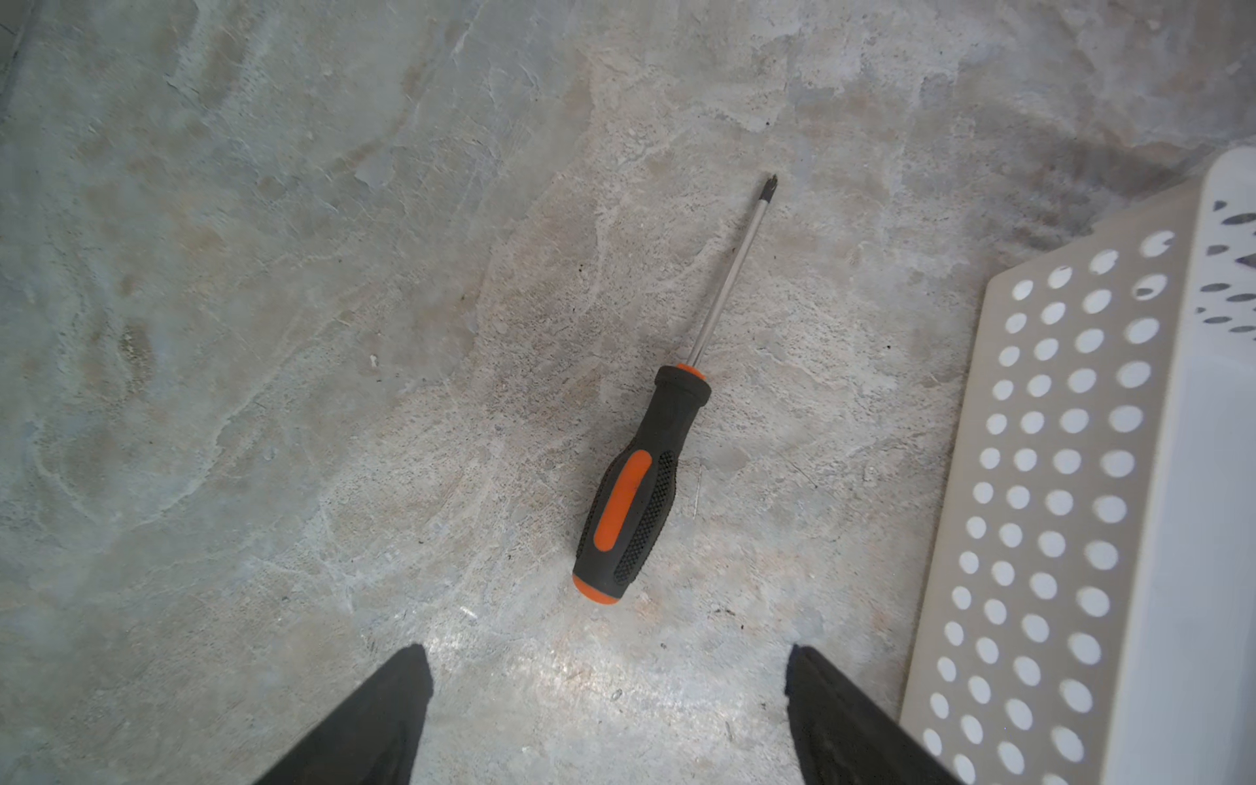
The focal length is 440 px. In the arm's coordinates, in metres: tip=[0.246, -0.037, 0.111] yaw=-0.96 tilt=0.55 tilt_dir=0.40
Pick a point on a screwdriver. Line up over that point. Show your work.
Screwdriver: at (634, 497)
Spot straight below the gripper: (593, 551)
Error right in the image: about 0.017 m
Error up in the image: about 0.020 m
Image right, in the arm's axes = (cos(yaw), sin(yaw)) = (cos(-0.96), sin(-0.96)) = (0.574, -0.819)
Image up, in the arm's axes = (-sin(yaw), cos(yaw)) = (0.819, 0.574)
Move = error right * image right + error up * image up = 0.017 * (0.574, -0.819) + 0.020 * (0.819, 0.574) = (0.026, -0.002) m
Goal = tip + move = (0.246, -0.037) + (0.026, -0.002) = (0.272, -0.039) m
Distance to move = sqrt(0.026^2 + (-0.002)^2) = 0.026 m
Lined up before moving (within 0.02 m)? 0.026 >= 0.02, so no
